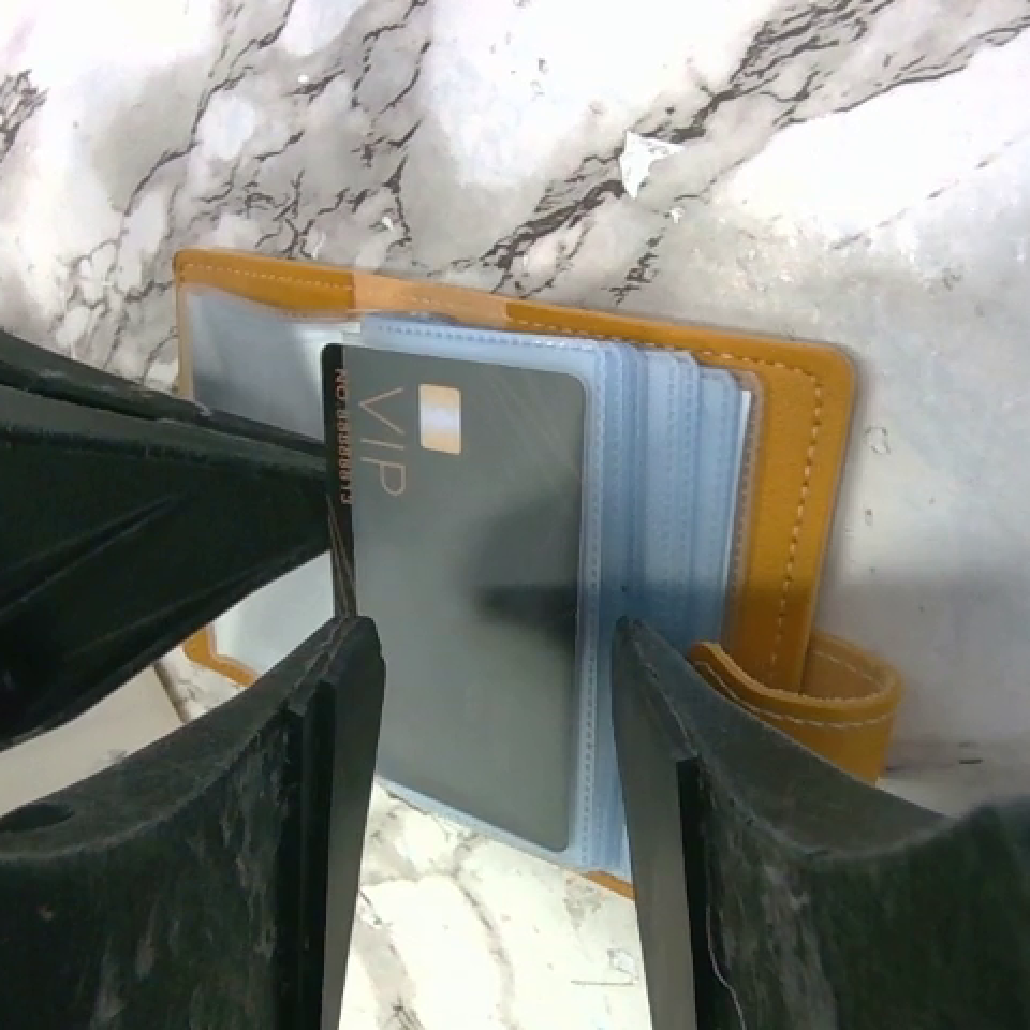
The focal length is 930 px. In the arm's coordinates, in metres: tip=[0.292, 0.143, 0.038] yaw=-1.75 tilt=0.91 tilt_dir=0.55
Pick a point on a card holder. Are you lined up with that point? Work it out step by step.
Card holder: at (795, 674)
Where the gripper would land if lowered vertically: (532, 621)
Gap right in the image ≈ 0.042 m
Gap up in the image ≈ -0.003 m
Image right, in the arm's axes = (cos(yaw), sin(yaw)) = (cos(-1.75), sin(-1.75)) = (-0.178, -0.984)
Image up, in the arm's axes = (-sin(yaw), cos(yaw)) = (0.984, -0.178)
Move = gap right × image right + gap up × image up = 0.042 × (-0.178, -0.984) + (-0.003) × (0.984, -0.178) = (-0.010, -0.041) m
New position = tip + move = (0.292, 0.143) + (-0.010, -0.041) = (0.282, 0.102) m
Distance to move = √((-0.010)² + (-0.041)²) = 0.042 m
Lined up (within 0.02 m)? 0.042 ≥ 0.02, so no
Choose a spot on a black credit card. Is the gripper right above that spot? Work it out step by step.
Black credit card: at (453, 434)
Where the gripper would land if lowered vertically: (532, 621)
Gap right in the image ≈ -0.013 m
Gap up in the image ≈ 0.031 m
Image right, in the arm's axes = (cos(yaw), sin(yaw)) = (cos(-1.75), sin(-1.75)) = (-0.178, -0.984)
Image up, in the arm's axes = (-sin(yaw), cos(yaw)) = (0.984, -0.178)
Move = gap right × image right + gap up × image up = -0.013 × (-0.178, -0.984) + 0.031 × (0.984, -0.178) = (0.033, 0.007) m
New position = tip + move = (0.292, 0.143) + (0.033, 0.007) = (0.325, 0.150) m
Distance to move = √(0.033² + 0.007²) = 0.034 m
Lined up (within 0.02 m)? 0.034 ≥ 0.02, so no
